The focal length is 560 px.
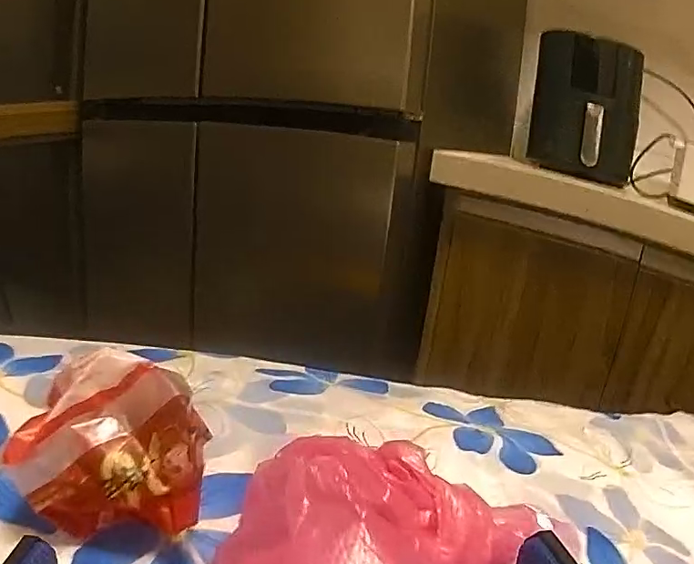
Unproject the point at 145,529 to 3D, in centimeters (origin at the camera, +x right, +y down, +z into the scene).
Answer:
(-9.0, 10.9, 22.2)

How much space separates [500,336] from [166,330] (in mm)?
606

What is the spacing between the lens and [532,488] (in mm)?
299

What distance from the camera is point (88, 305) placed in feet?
3.725

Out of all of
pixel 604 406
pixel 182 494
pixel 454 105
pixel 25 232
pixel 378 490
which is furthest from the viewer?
pixel 25 232

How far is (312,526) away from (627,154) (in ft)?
3.629

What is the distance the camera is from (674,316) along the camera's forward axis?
728 millimetres

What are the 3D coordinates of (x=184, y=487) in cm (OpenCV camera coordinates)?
(-6.5, 8.2, 20.8)

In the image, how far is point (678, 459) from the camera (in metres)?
0.382

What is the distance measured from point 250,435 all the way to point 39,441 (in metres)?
0.136

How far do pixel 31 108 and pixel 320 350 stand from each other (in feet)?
2.512

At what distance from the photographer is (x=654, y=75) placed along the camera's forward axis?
3.624 ft

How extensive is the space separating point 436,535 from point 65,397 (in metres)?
0.155

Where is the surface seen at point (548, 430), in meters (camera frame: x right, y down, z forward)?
(0.154, 0.105, 0.394)

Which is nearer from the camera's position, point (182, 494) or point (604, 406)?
point (182, 494)

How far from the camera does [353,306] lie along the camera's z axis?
2.741 feet

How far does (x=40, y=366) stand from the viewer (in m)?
0.356

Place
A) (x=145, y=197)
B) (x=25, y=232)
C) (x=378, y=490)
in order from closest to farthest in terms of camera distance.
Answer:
(x=378, y=490) → (x=145, y=197) → (x=25, y=232)

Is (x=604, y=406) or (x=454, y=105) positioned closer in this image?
(x=604, y=406)

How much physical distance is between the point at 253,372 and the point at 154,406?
184mm

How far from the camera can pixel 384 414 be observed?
0.355 m

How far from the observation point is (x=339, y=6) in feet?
2.417

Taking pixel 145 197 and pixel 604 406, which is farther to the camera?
pixel 145 197
